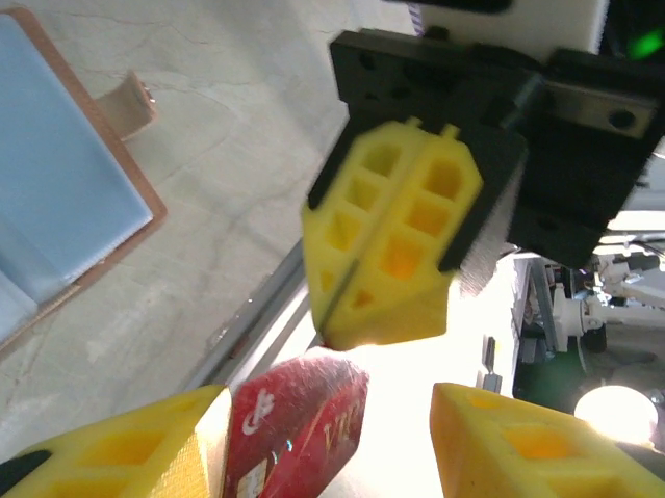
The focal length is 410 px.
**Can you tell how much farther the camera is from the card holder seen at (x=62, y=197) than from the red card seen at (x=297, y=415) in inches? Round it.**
2

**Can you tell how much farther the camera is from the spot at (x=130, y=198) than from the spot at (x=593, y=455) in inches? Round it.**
5

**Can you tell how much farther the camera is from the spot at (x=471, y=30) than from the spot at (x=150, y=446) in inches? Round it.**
2

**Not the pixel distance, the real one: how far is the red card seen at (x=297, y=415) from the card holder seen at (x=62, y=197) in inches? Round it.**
5

